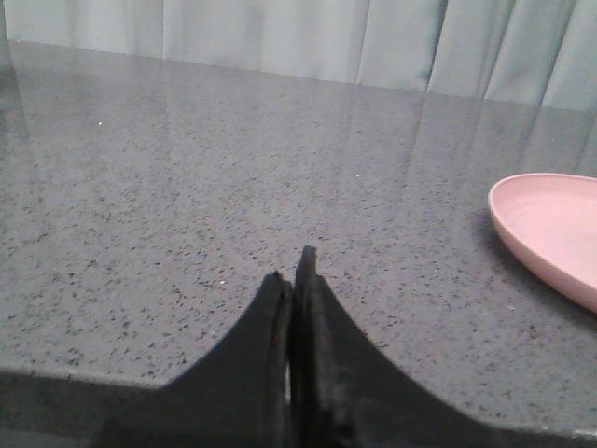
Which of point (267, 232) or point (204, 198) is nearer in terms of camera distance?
point (267, 232)

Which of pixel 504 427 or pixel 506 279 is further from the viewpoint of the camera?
pixel 506 279

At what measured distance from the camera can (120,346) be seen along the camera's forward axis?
7.80 inches

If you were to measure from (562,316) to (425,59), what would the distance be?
564mm

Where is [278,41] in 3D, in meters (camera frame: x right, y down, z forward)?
(-0.033, -0.258, 0.732)

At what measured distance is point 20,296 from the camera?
0.720 feet

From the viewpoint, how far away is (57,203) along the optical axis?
0.302m

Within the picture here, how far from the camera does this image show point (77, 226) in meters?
0.279

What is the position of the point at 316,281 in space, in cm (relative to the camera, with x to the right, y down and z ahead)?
(0.4, 1.9, 11.2)

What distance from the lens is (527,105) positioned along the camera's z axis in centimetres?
74.2

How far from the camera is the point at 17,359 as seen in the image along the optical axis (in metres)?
0.186

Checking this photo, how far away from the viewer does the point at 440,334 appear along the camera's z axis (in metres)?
0.227

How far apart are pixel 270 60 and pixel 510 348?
62.2 centimetres

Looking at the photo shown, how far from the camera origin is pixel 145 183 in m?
0.341

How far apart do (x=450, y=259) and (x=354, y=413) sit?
24.5 centimetres

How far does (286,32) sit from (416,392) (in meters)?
0.723

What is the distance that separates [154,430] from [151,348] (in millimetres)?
158

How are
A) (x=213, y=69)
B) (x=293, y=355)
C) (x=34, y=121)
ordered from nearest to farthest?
(x=293, y=355) < (x=34, y=121) < (x=213, y=69)

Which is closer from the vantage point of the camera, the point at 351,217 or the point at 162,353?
the point at 162,353

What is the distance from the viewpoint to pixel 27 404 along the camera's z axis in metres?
0.182

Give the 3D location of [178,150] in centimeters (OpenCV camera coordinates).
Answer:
(-10.7, -4.7, 40.6)

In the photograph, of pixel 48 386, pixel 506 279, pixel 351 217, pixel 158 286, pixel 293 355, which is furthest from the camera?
pixel 351 217

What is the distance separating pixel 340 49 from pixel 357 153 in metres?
0.339
